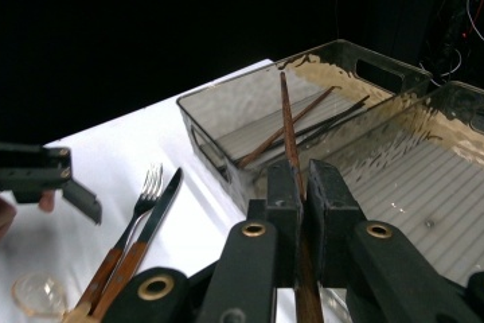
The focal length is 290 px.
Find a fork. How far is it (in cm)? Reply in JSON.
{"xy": [149, 193], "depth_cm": 32.7}
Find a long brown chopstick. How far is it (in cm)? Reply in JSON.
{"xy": [307, 292], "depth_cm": 7.5}
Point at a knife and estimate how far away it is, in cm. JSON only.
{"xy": [120, 277], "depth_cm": 25.0}
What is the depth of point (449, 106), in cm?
33.5
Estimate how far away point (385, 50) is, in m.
1.287
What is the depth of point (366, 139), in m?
0.272
